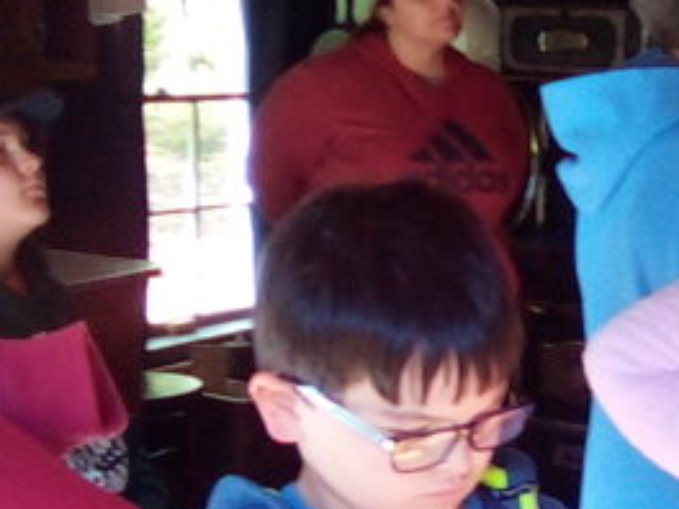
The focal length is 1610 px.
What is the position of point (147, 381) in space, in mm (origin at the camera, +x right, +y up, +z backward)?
(-484, -329, -4288)

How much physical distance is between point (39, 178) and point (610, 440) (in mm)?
1072

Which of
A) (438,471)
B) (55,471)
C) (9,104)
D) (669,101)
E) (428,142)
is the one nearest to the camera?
(55,471)

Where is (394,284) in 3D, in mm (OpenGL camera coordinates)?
(39, -20, -1120)

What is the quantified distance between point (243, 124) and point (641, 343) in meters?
3.79

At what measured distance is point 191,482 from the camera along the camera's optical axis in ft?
14.1

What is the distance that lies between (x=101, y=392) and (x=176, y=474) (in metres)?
3.33

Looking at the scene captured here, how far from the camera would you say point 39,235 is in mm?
4610

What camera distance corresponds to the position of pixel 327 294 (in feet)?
3.69

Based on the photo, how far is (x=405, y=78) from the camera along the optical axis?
11.7 feet

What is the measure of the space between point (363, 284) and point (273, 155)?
8.24 ft

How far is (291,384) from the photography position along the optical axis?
1139 millimetres

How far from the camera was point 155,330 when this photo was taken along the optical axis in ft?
16.3

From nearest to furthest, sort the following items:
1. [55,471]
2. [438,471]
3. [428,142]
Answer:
[55,471] → [438,471] → [428,142]

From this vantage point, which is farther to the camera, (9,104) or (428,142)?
(428,142)

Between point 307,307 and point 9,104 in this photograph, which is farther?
point 9,104

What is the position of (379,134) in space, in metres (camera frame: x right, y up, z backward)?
(0.09, 0.26, -3.49)

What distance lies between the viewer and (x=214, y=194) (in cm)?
524

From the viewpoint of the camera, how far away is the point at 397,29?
354 centimetres

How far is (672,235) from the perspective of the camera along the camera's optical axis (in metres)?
1.76

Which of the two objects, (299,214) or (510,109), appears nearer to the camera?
(299,214)

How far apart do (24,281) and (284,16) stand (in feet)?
8.74

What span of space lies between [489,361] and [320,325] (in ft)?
0.40
